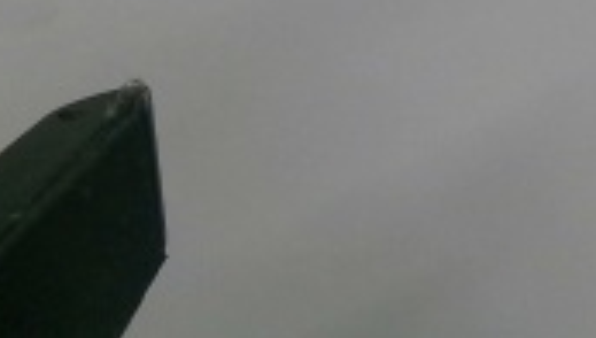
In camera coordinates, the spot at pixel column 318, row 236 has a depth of 17 cm.
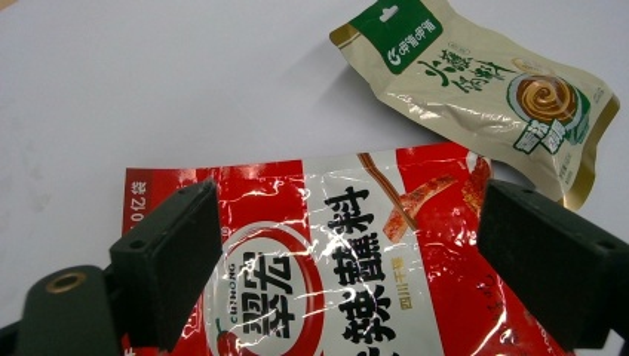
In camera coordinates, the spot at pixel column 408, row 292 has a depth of 16 cm.
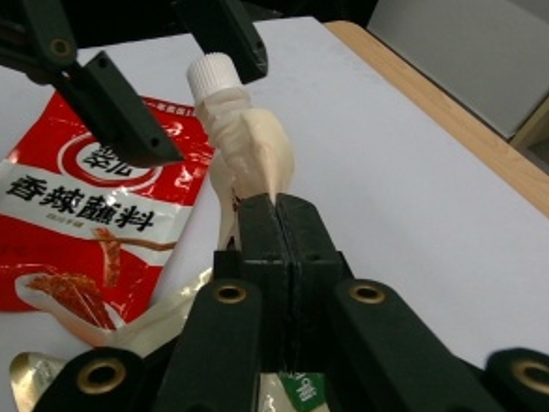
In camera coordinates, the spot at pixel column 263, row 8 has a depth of 160 cm.
